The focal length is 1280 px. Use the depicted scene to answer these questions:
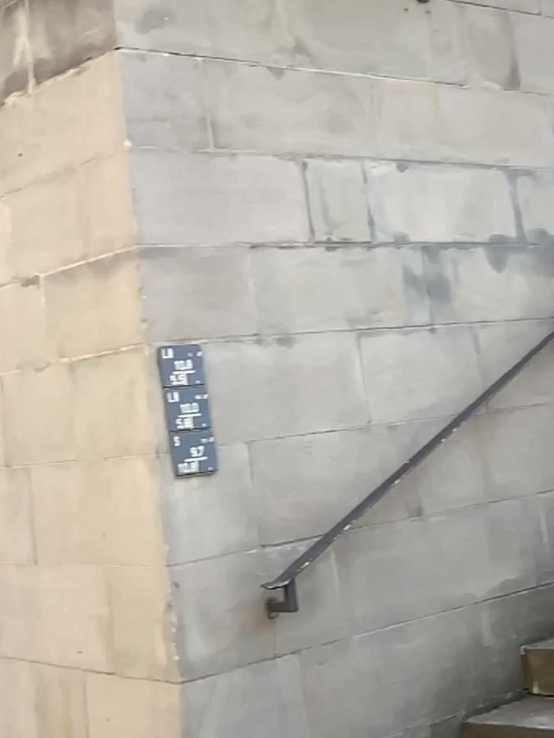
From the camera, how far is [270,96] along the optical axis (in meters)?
3.83

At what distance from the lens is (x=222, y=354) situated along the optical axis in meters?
3.57

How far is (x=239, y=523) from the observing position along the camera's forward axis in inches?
139

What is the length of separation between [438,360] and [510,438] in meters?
0.41

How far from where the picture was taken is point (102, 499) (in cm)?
356

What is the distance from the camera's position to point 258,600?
11.6 feet

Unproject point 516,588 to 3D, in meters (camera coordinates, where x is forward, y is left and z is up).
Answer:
(4.25, -0.78, -0.72)

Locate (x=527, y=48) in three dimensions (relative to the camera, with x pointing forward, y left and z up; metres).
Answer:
(4.72, -0.93, 1.18)

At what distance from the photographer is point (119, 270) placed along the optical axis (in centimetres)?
349

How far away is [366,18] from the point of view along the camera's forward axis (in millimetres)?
4163

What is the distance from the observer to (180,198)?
140 inches

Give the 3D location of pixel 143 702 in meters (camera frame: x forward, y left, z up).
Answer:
(3.40, 0.35, -0.88)

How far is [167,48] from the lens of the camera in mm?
3601
